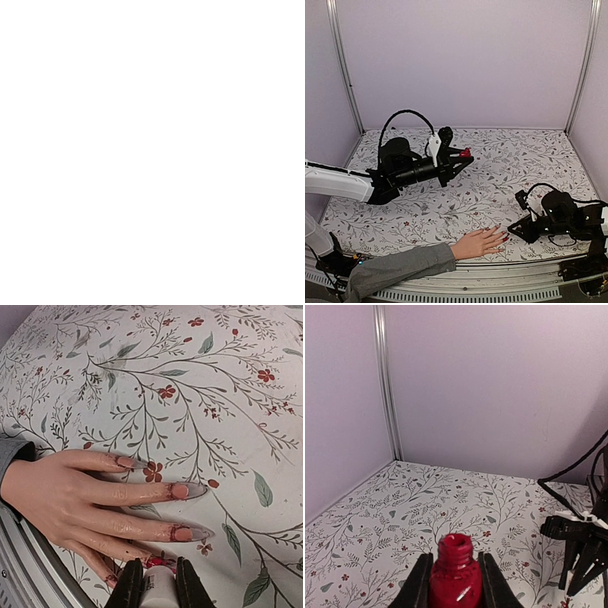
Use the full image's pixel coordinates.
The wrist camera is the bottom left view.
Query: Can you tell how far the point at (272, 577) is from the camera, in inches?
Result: I'd estimate 4.6 in.
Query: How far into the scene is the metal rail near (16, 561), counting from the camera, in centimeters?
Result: Roughly 21.0 cm.
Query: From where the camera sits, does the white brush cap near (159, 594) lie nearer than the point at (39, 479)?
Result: Yes
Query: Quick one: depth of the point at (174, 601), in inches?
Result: Around 2.4 in.
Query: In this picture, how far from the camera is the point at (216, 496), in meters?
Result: Roughly 0.150 m from the viewpoint.
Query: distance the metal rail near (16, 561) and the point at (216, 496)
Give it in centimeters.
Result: It's about 23.1 cm.
